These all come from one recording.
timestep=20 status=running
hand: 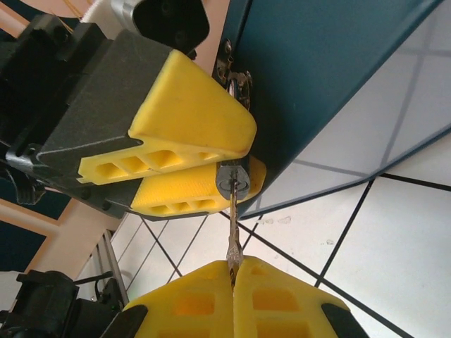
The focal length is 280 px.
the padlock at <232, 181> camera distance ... 0.104 m
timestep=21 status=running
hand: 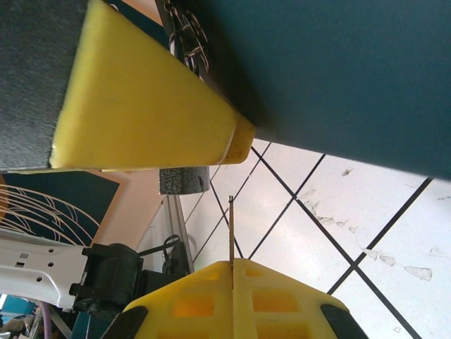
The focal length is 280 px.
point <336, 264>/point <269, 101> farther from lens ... point <336, 264>
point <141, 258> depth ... 0.400 m
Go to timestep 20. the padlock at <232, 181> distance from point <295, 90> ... 0.039 m
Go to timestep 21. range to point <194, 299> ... 0.071 m
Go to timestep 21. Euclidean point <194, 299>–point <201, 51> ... 0.066 m
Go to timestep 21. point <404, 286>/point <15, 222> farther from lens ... point <15, 222>
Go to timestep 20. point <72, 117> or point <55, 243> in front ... point <72, 117>
